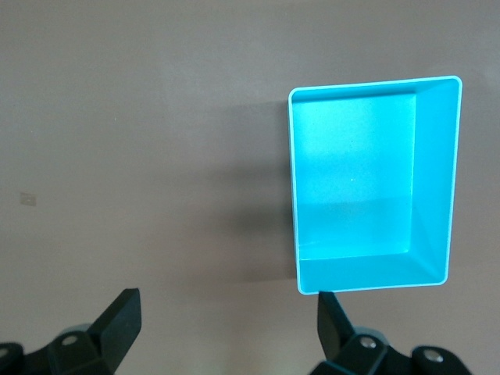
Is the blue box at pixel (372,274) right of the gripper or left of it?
Right.

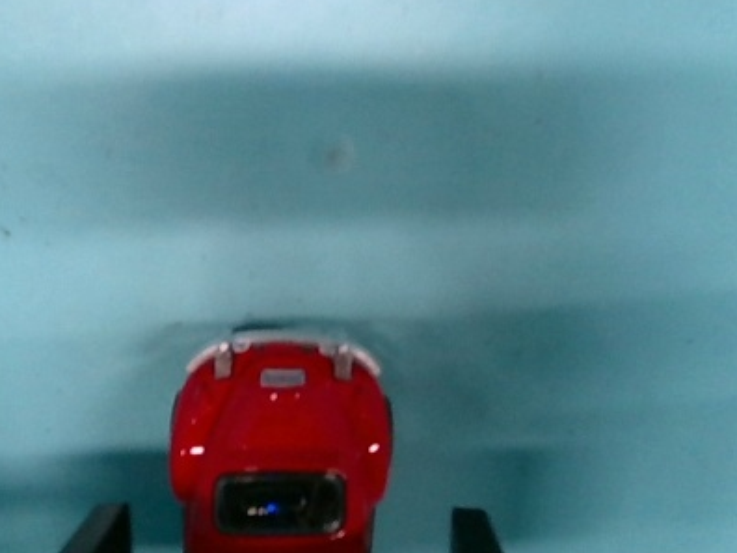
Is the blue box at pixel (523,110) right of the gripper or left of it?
Right.

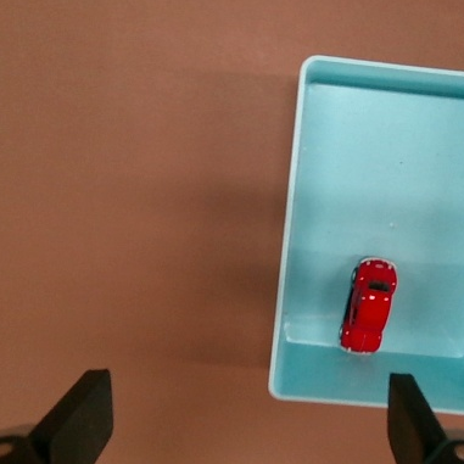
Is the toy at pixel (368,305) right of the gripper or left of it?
Right.

